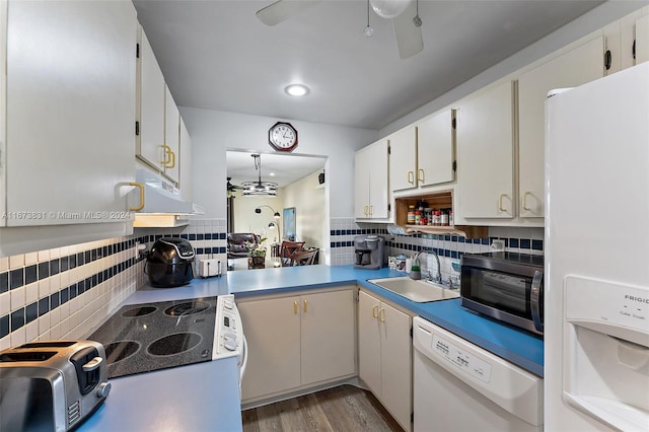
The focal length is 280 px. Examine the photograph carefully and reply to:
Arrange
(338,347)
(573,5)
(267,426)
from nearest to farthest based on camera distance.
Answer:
1. (573,5)
2. (267,426)
3. (338,347)

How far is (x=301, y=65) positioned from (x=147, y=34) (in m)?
0.83

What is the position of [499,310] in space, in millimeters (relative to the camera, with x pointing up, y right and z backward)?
(-438, 809, -1284)

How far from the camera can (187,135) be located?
6.82 ft

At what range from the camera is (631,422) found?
62 centimetres

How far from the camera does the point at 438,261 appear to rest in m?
2.08

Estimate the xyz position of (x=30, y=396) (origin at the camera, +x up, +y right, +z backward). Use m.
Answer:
(-0.37, -0.61, -0.57)

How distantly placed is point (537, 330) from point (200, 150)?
2509 millimetres

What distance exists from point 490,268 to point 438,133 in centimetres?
89

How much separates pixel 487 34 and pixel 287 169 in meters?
4.40

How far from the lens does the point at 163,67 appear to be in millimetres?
1745

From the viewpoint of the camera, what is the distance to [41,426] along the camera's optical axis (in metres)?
0.58

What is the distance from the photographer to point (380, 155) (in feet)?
7.84

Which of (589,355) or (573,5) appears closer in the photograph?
(589,355)

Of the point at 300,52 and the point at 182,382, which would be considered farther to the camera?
the point at 300,52

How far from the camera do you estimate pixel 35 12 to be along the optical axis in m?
0.49

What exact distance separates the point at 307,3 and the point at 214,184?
174cm

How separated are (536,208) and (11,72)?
1633 millimetres

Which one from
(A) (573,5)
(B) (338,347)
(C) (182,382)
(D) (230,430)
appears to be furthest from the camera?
(B) (338,347)

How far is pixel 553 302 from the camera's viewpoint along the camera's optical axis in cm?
75

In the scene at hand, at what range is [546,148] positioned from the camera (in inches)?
31.2

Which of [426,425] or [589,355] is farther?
[426,425]

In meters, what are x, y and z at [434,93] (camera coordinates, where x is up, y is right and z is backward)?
(0.94, 0.84, -2.13)
